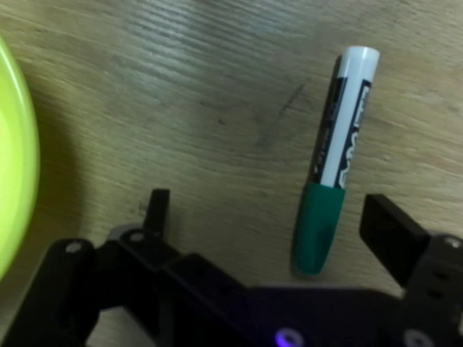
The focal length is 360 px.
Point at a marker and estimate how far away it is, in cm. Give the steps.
Position in the image: (357, 61)
Edge pixels: (303, 273), (360, 46)
Span in the image = sqrt((360 - 303)^2 + (273 - 46)^2) = 234 px
Real span: about 12.5 cm
Depth = focal length * real span / span in the image = 360 * 12.5 / 234 = 19.2 cm
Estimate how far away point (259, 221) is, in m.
0.211
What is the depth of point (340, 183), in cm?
19.1
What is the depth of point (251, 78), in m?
0.204
